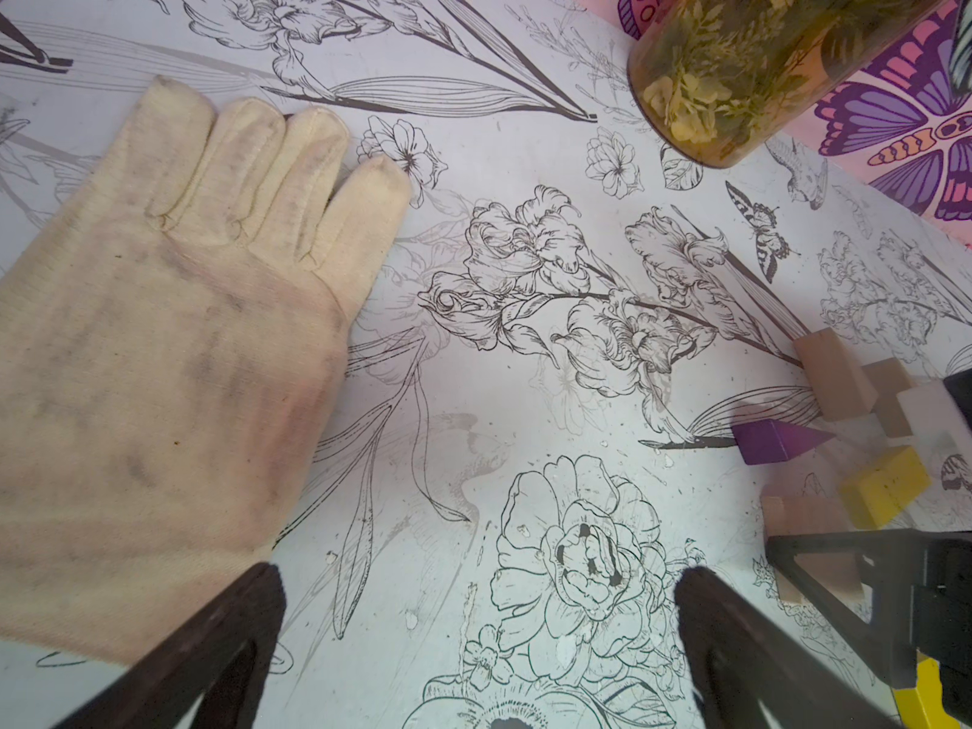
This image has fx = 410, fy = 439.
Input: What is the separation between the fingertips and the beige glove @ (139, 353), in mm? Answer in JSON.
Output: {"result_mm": 171}
